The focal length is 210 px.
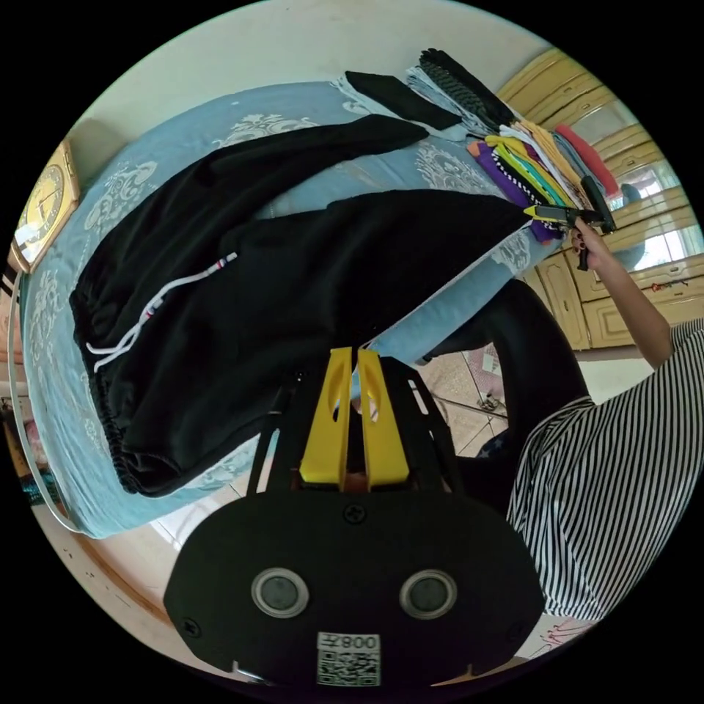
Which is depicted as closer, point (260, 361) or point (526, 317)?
point (260, 361)

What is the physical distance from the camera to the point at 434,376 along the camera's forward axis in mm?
1105

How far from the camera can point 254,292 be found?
0.278 metres

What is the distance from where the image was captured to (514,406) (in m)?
0.417

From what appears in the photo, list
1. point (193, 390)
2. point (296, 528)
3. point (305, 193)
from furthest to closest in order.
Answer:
point (305, 193) → point (193, 390) → point (296, 528)

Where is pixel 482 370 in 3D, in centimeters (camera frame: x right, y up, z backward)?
(84.6, -8.2, -120.2)

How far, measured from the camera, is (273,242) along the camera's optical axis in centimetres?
27.8

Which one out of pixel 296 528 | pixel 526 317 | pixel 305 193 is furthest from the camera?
pixel 526 317

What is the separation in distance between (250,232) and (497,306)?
59.2 centimetres

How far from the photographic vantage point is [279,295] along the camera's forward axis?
28.5 centimetres

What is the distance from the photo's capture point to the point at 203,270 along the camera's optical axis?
263 mm

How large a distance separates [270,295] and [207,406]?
0.191m

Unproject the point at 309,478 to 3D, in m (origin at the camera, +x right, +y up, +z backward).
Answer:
(-0.015, -0.040, -0.061)

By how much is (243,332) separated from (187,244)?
0.630 feet

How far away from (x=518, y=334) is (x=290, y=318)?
1.733 feet

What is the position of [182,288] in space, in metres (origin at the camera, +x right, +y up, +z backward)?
(-0.274, 0.111, -0.249)

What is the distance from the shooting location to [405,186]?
1.234 ft

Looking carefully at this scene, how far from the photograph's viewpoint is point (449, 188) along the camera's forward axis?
1.319 feet

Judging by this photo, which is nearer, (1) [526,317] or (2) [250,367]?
(2) [250,367]

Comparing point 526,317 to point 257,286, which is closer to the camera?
point 257,286

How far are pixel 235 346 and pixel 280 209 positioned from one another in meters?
0.262

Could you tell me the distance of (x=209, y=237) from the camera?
0.253m

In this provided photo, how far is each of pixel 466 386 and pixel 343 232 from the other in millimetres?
1198
